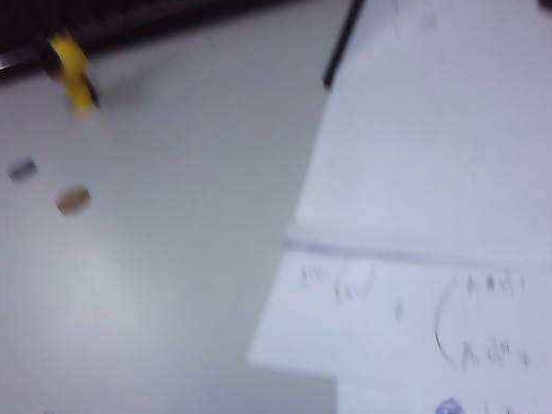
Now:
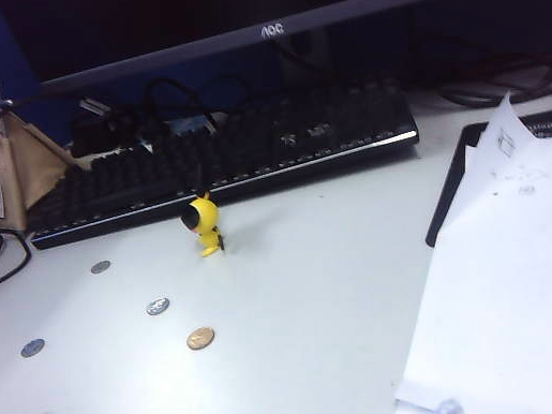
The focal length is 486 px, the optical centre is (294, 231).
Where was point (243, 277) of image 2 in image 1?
[121, 132]
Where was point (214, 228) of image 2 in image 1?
[84, 79]
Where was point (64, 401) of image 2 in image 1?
out of view
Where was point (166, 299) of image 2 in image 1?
[31, 163]
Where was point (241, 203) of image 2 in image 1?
[118, 53]
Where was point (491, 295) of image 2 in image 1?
[386, 132]
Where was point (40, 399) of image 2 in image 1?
out of view
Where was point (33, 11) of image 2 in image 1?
out of view
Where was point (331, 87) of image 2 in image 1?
out of view
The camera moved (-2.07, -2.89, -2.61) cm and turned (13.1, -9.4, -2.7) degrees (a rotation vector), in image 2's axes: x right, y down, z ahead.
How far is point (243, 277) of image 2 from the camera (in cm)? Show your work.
In image 1: (121, 132)
Lens distortion: small
Without the rotation = (121, 132) rotated by (-13.1, 9.4, 2.7) degrees = (211, 241)
Shift in y = 241 - 277 = -36 px
Pixels from centre = 241 - 231 = 10 px
Depth = (focal length × move down - pixels from centre × move ahead) / shift = (486 × (-2.89) - 10 × (-2.61)) / (-36) = (-1404.54 - (-26.1)) / (-36) = -1378.44 / (-36) = 38.3 cm
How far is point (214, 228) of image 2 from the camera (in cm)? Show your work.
In image 1: (84, 79)
Lens distortion: small
Without the rotation = (84, 79) rotated by (-13.1, 9.4, 2.7) degrees = (184, 193)
Shift in y = 193 - 228 = -35 px
Pixels from centre = 193 - 231 = -38 px
Depth = (focal length × move down - pixels from centre × move ahead) / shift = (486 × (-2.89) - (-38) × (-2.61)) / (-35) = (-1404.54 - 99.18) / (-35) = -1503.72 / (-35) = 43.0 cm
